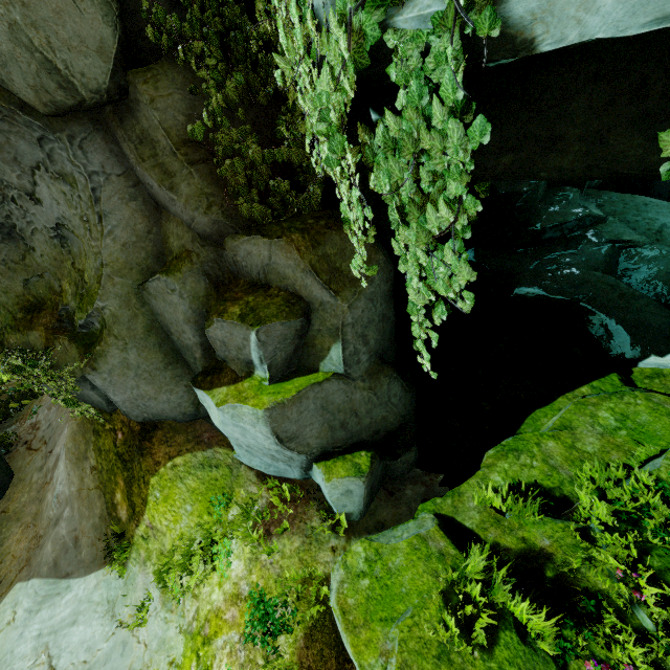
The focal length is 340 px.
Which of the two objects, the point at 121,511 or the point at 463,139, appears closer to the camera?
the point at 463,139

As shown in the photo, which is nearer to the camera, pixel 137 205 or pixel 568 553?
pixel 568 553

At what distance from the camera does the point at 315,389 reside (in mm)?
5488

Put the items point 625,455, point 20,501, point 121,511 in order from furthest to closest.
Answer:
point 20,501 → point 121,511 → point 625,455

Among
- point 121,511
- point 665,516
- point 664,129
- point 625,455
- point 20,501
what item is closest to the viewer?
point 664,129

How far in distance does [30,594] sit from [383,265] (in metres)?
10.3

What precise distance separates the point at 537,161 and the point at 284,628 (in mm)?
6903

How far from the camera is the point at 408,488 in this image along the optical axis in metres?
6.68

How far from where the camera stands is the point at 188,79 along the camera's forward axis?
4.99 m

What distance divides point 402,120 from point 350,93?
0.47 m

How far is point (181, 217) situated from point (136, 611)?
751 cm

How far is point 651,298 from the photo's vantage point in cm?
909

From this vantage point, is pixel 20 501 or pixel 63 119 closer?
pixel 63 119

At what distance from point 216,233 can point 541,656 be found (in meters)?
7.49

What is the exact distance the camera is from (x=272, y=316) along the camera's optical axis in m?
4.98

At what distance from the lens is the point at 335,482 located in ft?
18.8

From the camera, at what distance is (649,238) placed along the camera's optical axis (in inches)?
454

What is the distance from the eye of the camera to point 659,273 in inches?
396

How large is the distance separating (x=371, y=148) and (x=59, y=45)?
172 inches

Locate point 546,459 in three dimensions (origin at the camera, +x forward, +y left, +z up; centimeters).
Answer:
(634, -401, -235)

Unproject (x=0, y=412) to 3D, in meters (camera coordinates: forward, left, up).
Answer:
(11.84, 11.82, -2.76)

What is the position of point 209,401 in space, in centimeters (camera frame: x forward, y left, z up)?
(589, 220, -117)

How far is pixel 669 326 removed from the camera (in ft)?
27.2
